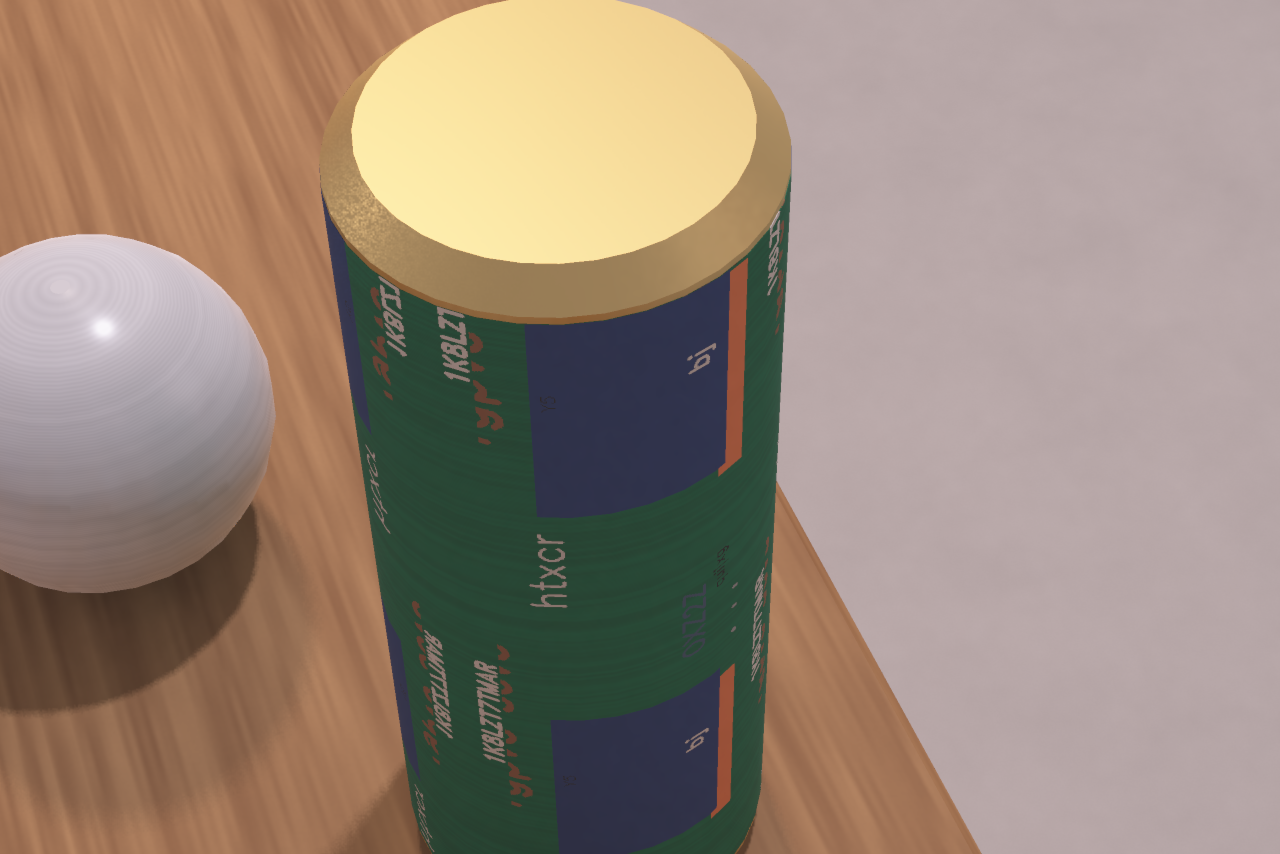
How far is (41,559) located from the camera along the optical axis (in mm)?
363

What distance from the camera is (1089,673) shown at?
1.12 metres

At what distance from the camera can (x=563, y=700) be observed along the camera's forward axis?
30.3cm

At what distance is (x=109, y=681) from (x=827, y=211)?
3.212 feet

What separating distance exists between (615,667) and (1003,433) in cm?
93.8

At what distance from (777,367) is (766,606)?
0.05 m

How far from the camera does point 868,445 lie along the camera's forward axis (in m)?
1.21

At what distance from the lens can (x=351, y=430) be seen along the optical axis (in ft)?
1.36

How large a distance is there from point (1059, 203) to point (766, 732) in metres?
1.00

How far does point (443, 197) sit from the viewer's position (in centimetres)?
25.8

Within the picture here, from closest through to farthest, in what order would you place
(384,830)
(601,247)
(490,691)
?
(601,247)
(490,691)
(384,830)

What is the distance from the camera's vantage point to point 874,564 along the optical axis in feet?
3.81

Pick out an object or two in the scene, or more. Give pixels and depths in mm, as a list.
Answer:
- can (568, 417): 263 mm

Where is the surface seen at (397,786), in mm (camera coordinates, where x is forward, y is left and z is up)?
(366, 37, -55)

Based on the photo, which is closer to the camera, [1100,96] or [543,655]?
[543,655]

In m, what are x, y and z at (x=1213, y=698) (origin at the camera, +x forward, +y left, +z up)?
(1.107, -0.265, -0.126)

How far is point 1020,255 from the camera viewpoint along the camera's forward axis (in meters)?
1.30

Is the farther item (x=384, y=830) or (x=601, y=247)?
(x=384, y=830)
